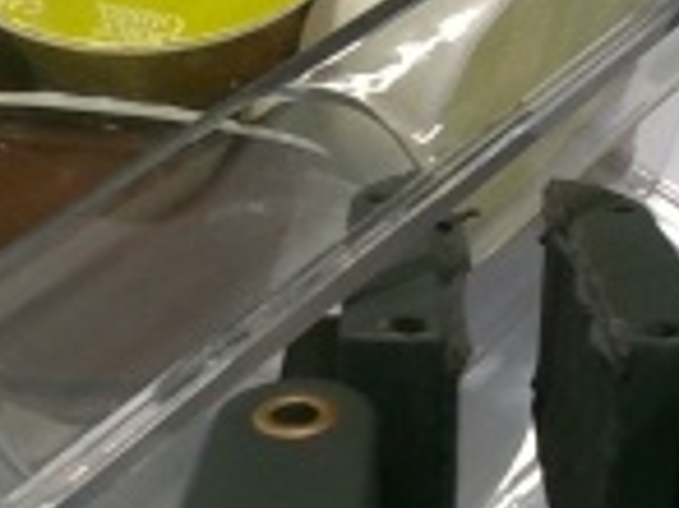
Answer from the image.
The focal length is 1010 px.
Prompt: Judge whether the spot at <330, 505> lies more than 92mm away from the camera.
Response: Nope

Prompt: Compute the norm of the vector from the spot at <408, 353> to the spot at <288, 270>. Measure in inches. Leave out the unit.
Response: 0.9

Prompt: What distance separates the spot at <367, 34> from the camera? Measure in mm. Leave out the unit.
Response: 96

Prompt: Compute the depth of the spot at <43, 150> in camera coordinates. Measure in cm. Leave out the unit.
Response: 10.6

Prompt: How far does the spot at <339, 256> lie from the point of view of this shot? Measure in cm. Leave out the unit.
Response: 9.3

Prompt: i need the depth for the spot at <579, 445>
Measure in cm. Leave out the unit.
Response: 8.0

